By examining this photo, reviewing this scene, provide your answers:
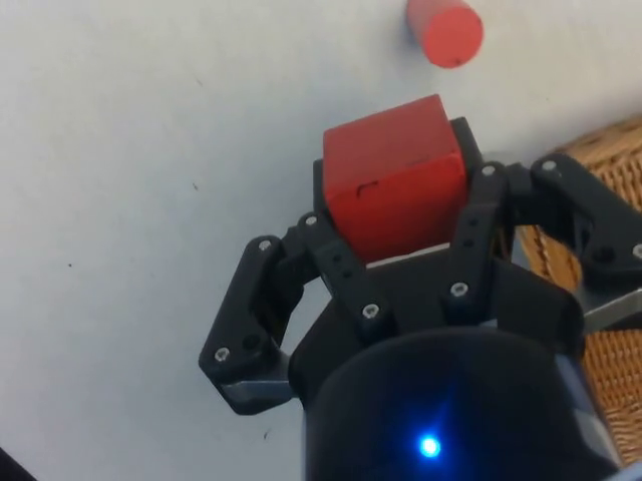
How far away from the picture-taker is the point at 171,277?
0.438 meters

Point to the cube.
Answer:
(391, 186)

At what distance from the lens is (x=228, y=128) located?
1.226 ft

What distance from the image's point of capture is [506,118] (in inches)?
14.61

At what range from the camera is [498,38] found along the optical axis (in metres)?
0.344

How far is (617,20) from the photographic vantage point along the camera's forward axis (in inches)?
13.33

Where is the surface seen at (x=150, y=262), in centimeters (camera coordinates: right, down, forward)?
(-12.1, 0.8, 43.0)

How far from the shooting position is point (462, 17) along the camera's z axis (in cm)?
28.0

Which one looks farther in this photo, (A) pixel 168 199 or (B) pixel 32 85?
(A) pixel 168 199

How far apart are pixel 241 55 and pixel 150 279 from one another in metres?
0.177

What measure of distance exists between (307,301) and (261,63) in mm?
177

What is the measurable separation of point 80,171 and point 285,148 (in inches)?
5.17

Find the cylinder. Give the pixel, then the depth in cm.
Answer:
(444, 30), 28.3 cm

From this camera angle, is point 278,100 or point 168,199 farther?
point 168,199

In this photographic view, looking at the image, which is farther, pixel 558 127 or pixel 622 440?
pixel 622 440

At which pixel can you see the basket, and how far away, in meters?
(613, 347), 0.458 meters

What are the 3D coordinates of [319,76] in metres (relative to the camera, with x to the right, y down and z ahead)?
(-0.002, -0.102, 0.356)

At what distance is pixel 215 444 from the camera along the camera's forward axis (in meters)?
0.543

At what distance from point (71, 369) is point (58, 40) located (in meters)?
0.263

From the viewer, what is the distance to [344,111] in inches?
14.47
